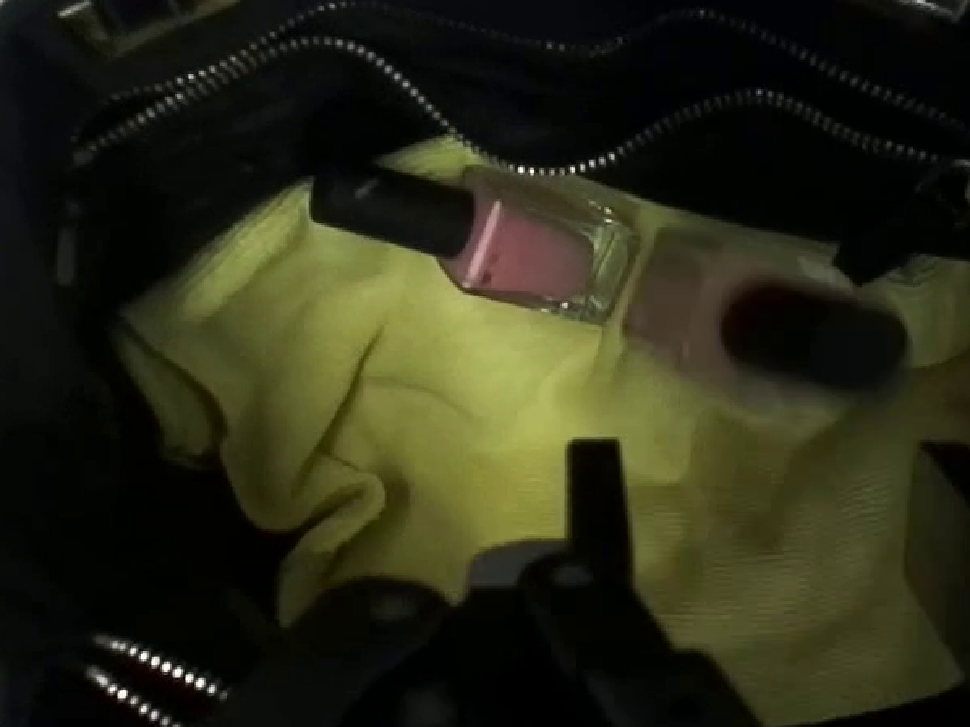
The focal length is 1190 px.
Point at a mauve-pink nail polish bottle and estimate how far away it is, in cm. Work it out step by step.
Position in the image: (531, 243)
Endpoints: (313, 187), (627, 271)
Apparent size = sqrt((627 - 313)^2 + (271 - 187)^2) = 325 px
Actual size: about 8.1 cm
Distance = focal length * actual size / apparent size = 1190 * 8.1 / 325 = 29.7 cm
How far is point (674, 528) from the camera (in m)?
0.328
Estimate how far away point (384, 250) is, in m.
0.330
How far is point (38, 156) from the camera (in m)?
0.201
